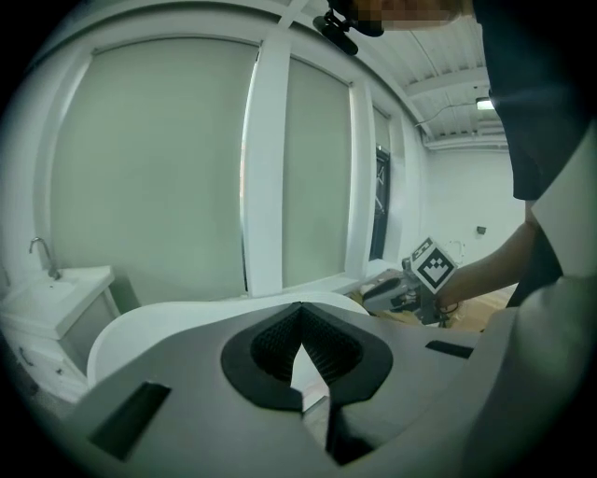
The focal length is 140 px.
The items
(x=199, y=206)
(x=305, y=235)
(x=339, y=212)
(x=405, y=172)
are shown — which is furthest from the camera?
(x=405, y=172)

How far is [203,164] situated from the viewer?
0.71m

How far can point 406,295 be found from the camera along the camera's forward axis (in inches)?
8.67

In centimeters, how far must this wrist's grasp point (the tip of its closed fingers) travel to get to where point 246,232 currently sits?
74.1

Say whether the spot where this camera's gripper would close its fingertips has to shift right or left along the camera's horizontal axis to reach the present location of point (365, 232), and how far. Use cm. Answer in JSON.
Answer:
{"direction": "right", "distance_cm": 63.5}

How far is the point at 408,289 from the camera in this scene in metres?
0.22

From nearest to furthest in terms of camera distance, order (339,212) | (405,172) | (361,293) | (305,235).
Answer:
(361,293), (305,235), (339,212), (405,172)

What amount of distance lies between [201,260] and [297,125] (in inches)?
48.01

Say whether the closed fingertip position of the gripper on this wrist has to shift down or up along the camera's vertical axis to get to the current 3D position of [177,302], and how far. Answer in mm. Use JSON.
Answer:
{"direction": "down", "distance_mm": 313}

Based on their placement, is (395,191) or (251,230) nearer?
(251,230)

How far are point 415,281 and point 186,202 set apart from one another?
105.9 cm

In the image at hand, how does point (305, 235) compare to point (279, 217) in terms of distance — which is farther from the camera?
point (305, 235)

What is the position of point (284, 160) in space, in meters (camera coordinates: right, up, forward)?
(-0.113, 0.561, 0.962)

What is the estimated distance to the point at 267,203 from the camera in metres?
0.81

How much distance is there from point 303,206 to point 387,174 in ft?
5.19

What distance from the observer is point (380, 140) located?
1.63 metres

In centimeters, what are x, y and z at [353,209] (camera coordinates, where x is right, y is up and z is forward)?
(53.5, 26.9, 136.6)

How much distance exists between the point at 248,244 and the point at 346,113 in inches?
63.30

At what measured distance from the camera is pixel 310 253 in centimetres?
121.9

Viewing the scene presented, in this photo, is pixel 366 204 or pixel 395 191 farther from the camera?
pixel 395 191

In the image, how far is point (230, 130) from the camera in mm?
736

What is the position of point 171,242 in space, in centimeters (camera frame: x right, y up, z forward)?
(-78.6, -3.8, 68.1)

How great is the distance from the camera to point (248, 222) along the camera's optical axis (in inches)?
30.10

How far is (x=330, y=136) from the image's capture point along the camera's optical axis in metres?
1.13

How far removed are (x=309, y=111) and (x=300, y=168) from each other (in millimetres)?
553

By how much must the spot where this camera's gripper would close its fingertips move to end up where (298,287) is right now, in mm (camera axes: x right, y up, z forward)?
(-19, -391, 1073)

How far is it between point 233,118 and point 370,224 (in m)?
1.46
